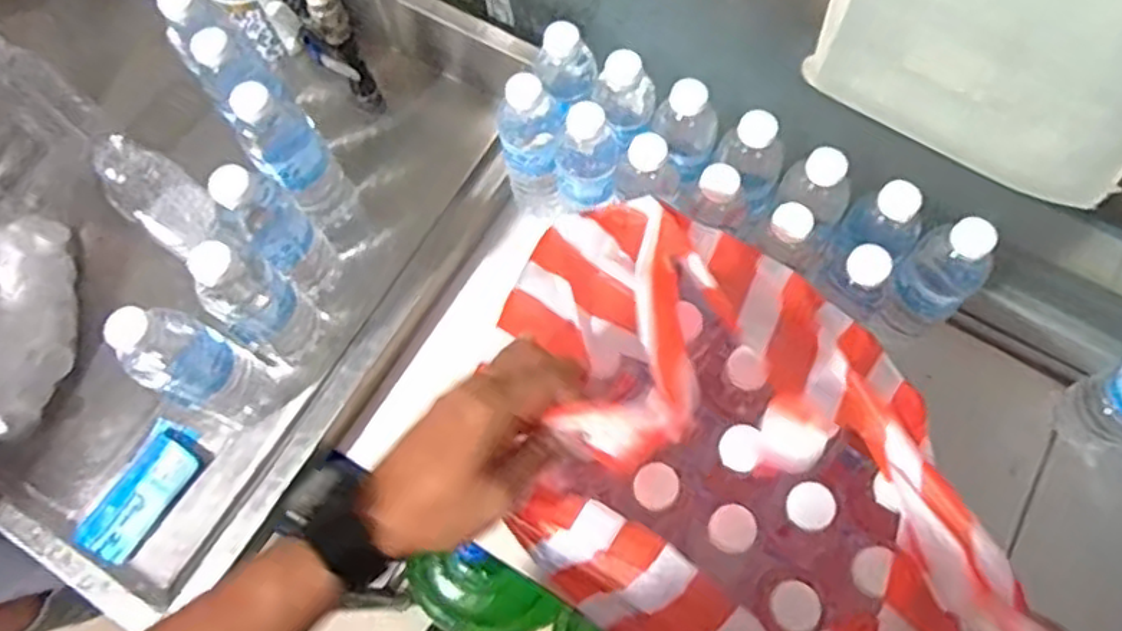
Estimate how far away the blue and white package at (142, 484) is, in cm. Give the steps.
Endpoints: (191, 431), (90, 557)
Actual span ≈ 14.4 cm
Span in the image = √((191 − 90)² + (557 − 431)²) = 161 px
Focal length ≈ 810 px
Depth = focal length × actual span / span in the image = 810 × 14.4 / 161 = 72.4 cm
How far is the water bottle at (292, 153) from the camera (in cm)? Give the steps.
Endpoints: (241, 82), (343, 224)
Actual span ≈ 15.9 cm
Span in the image = √((343 − 241)² + (224 − 82)²) = 175 px
Depth = focal length × actual span / span in the image = 810 × 15.9 / 175 = 73.6 cm
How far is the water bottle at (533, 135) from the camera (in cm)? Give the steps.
Endpoints: (530, 71), (530, 211)
Actual span ≈ 13.4 cm
Span in the image = 211 − 71 = 140 px
Depth = focal length × actual span / span in the image = 810 × 13.4 / 140 = 77.5 cm
